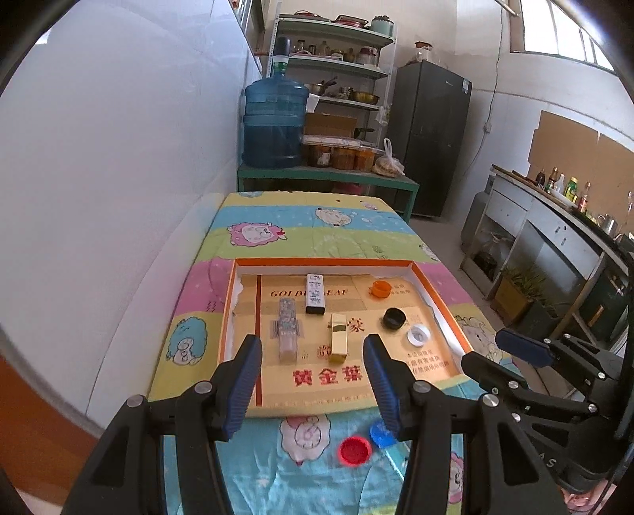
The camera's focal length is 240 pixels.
1. Let me know how far beyond the blue cap at (381,434) the orange cap at (380,287) sits along the viewing direction. (in cm) Answer in a sentence.
That's about 17.7 centimeters.
2. Depth reading at the red cap at (355,450) in cm? Tell me briefly.
Approximately 18.4 centimeters.
3. Is the spot at pixel (471,114) at less than 60 centimeters from the camera? (Y/N)
N.
4. What's the distance from my viewpoint to the orange-rimmed shallow box at (325,263) in cm? Tell me briefly.
Maybe 38.1 centimeters.
